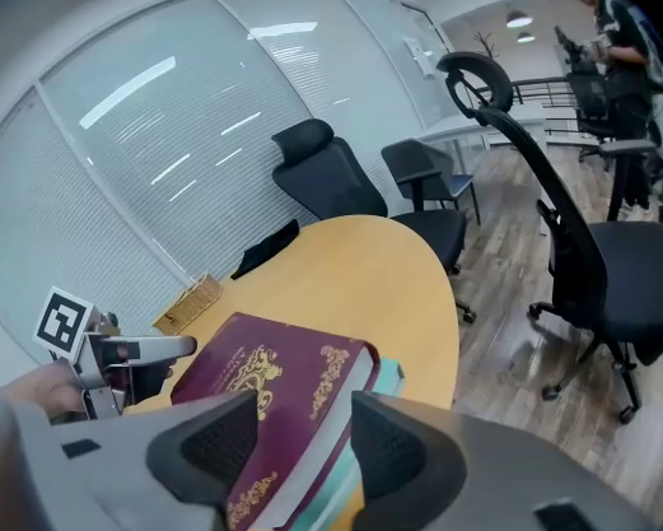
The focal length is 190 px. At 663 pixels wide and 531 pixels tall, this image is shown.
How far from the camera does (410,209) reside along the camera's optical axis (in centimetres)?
150.4

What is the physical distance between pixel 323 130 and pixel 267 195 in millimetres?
434

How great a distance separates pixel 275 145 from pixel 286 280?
0.82m

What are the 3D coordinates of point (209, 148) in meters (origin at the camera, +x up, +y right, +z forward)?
(0.562, -0.537, 0.732)

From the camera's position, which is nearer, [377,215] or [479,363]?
[479,363]

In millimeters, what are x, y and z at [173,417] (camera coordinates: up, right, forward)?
(-53, -56, 42)

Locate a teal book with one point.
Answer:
[326,513]

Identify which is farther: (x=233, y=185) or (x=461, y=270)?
(x=461, y=270)

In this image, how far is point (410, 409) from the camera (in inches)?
2.45

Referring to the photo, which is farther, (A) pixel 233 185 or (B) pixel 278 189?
(B) pixel 278 189

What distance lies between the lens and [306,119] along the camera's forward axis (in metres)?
0.96

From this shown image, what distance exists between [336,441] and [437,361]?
118 millimetres

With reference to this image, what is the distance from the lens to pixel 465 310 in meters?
0.84

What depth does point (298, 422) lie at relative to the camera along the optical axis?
0.306ft

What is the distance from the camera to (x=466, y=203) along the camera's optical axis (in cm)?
165.6

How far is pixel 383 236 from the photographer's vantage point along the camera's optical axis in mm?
403

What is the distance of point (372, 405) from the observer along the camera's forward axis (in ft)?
0.23

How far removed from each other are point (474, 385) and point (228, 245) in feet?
4.11
